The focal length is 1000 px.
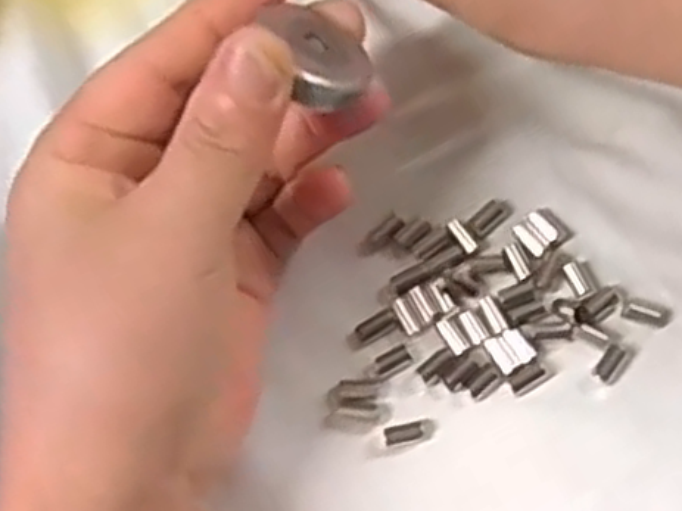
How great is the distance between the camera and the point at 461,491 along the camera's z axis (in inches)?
10.36

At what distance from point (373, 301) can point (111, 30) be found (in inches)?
4.69

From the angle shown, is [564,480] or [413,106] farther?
[413,106]

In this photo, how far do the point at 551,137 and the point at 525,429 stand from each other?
84 mm

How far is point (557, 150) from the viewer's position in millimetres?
284

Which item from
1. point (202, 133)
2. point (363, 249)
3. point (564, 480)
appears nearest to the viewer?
point (202, 133)

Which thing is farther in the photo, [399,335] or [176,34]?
[399,335]

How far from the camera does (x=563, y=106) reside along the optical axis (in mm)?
286

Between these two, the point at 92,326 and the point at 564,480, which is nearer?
the point at 92,326

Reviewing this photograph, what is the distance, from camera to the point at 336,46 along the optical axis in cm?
24.2

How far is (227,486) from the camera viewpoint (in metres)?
0.273

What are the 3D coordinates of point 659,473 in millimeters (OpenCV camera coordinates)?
(85, 58, 258)

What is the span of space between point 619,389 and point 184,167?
0.130 meters

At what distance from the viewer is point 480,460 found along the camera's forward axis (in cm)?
26.6

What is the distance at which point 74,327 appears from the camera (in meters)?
0.225

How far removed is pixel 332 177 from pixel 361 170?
0.037 meters

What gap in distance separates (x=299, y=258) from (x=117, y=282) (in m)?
0.076

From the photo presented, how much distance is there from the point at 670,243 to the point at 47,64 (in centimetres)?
18.8

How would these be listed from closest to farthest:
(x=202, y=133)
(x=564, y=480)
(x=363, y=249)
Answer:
(x=202, y=133)
(x=564, y=480)
(x=363, y=249)

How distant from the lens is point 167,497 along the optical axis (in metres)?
0.231

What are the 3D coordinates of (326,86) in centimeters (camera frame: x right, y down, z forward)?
(-0.3, -3.8, 23.3)

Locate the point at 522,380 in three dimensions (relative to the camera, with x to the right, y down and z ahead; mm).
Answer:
(49, 34, 268)

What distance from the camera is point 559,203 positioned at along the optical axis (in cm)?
28.2
